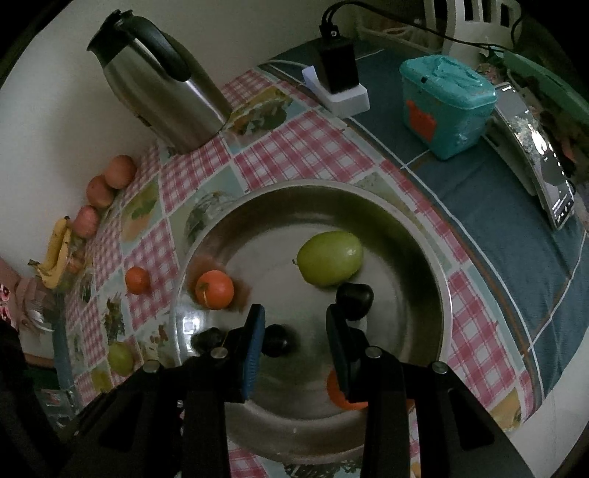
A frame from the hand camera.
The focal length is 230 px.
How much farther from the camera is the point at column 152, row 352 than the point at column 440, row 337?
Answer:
The point at column 152, row 352 is farther by 0.110 metres.
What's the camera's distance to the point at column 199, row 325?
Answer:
It's roughly 0.201 metres from the lens.
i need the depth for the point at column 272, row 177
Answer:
The point at column 272, row 177 sits about 0.234 metres away.
